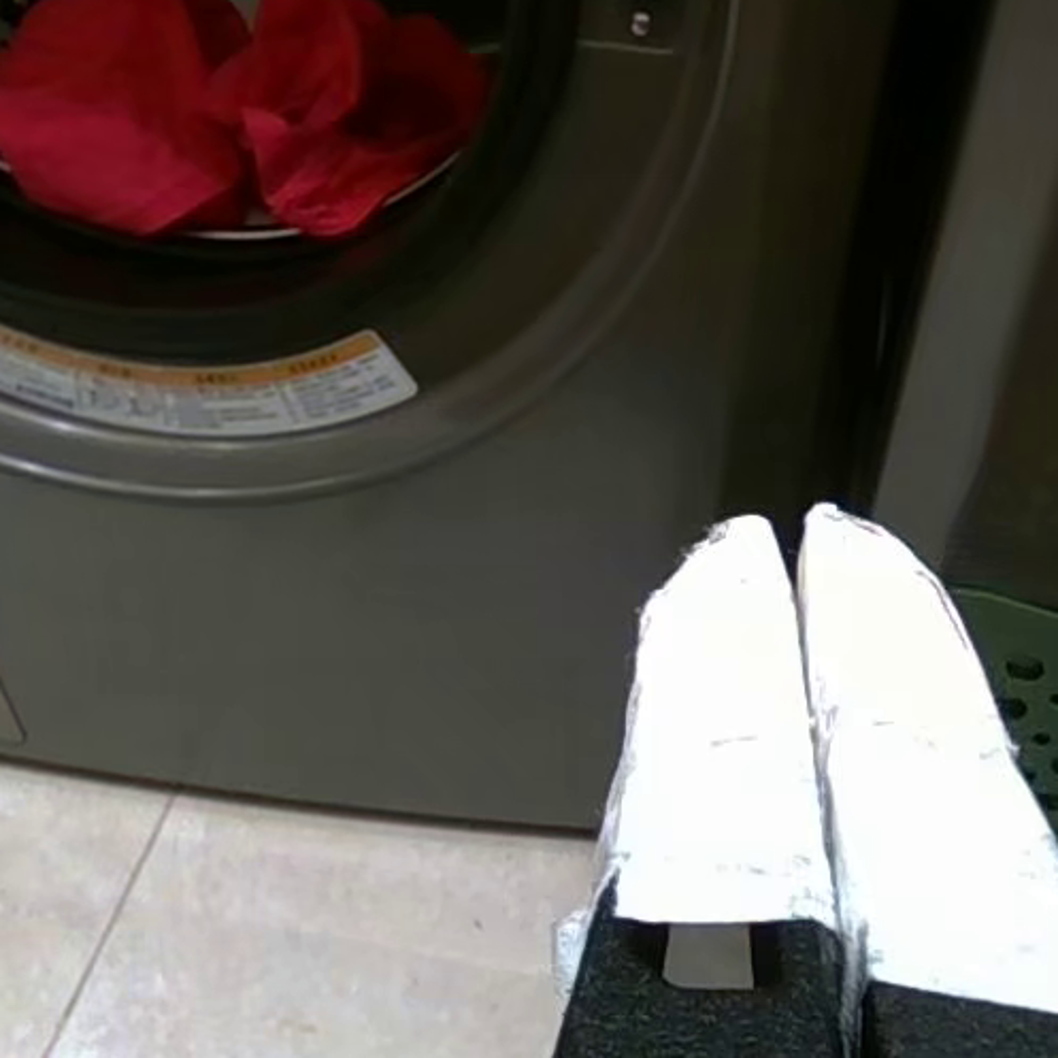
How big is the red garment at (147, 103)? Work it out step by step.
True span ≈ 14.1 cm
Edges: (46, 205), (237, 13)
Span in the image = √((237 - 46)² + (205 - 13)²) = 271 px
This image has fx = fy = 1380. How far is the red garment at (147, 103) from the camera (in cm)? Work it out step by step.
Distance from the camera = focal length · true span / span in the image = 1380 · 14.1 / 271 = 71.8 cm
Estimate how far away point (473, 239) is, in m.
0.630
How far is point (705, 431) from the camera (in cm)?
65.8
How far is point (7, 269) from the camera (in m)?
0.695
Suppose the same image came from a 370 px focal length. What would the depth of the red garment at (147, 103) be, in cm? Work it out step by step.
Distance from the camera = focal length · true span / span in the image = 370 · 14.1 / 271 = 19.3 cm
